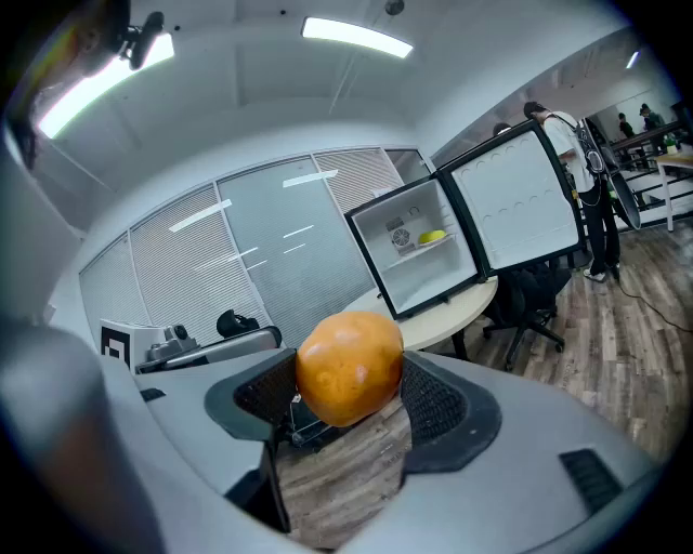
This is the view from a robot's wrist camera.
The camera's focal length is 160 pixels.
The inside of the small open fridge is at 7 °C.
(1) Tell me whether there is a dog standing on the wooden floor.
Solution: No, there is no dog on the floor.
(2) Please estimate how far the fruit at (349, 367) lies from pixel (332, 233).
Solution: 166 cm
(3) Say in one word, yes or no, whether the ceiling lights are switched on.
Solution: Yes
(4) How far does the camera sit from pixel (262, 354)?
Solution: 8 cm
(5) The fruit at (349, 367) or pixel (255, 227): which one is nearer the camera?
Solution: The fruit at (349, 367)
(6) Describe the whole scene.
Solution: A gripper holds a round orange object in a bright indoor room with a wood-look floor. Behind it, a small open fridge with a yellow item inside sits on a pale table, in front of glass panels with blinds. On the right, a person in a white top and dark trousers stands near the open fridge door, with more people farther back.
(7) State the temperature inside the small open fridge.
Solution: 7 °C
